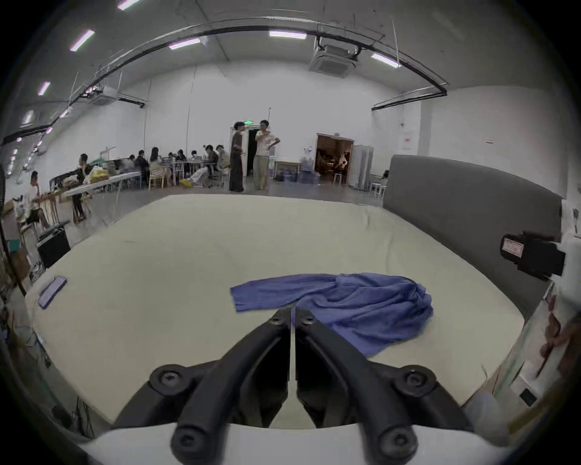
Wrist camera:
Please report the distance between the lens and pixel (289, 99). Answer in meters. A rough figure will do. approx. 5.5 m
Give an estimate of the distance between pixel (289, 99) and pixel (201, 105). Answer in meters. A rough figure will do. approx. 3.6 m
what is distance of pixel (354, 285) to the camera
Answer in meters. A rough figure will do. approx. 0.4 m
